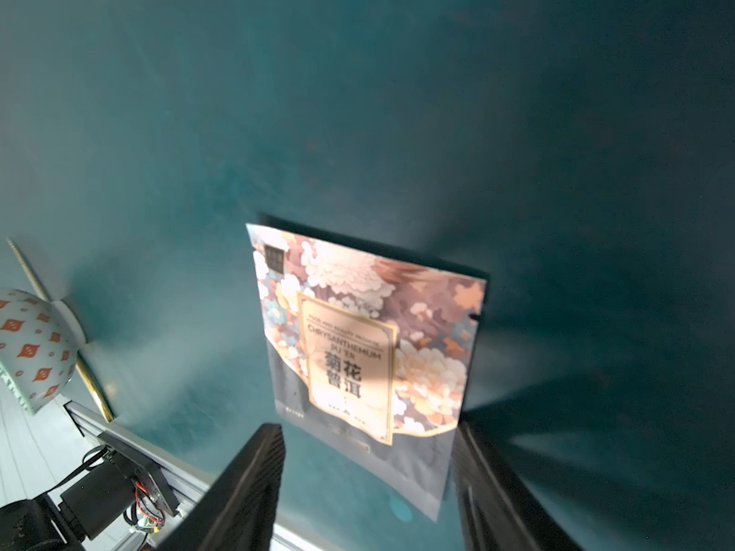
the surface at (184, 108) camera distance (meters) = 0.109
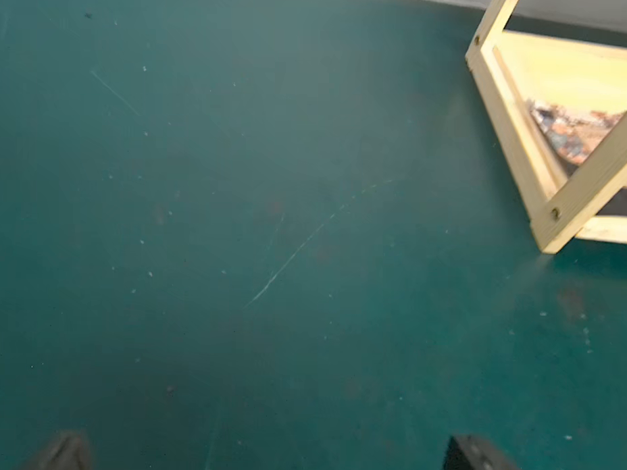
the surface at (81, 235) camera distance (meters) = 0.212
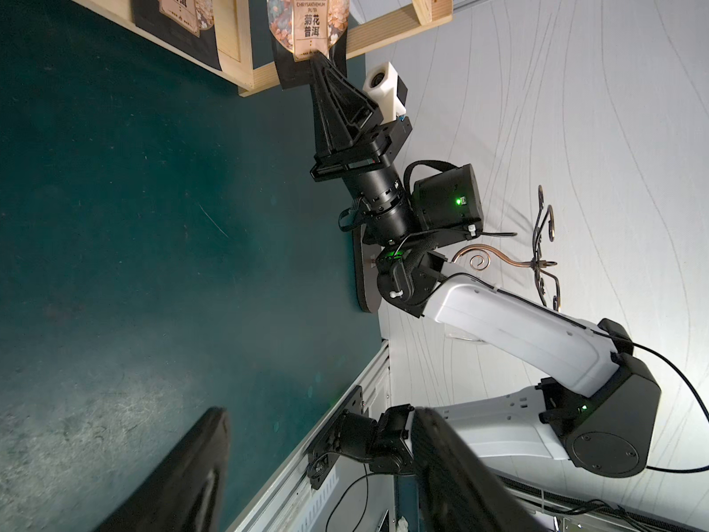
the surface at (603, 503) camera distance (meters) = 0.701
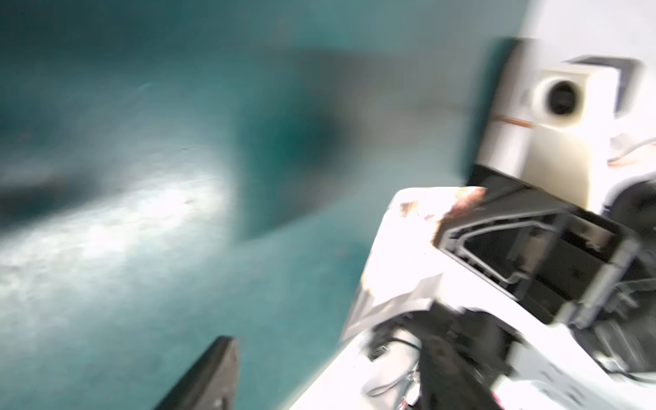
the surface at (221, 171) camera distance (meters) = 0.140
